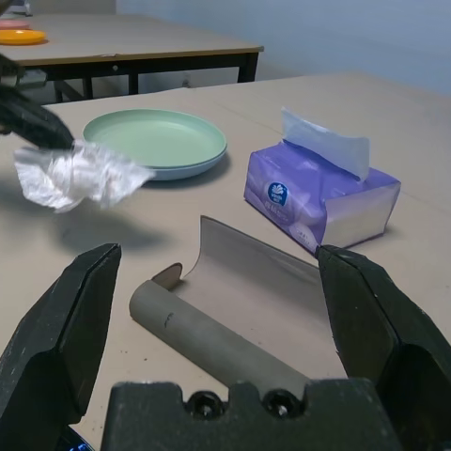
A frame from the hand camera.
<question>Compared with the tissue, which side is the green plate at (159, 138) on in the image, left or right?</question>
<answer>right</answer>
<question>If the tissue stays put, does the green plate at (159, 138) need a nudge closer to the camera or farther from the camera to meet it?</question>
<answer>closer</answer>
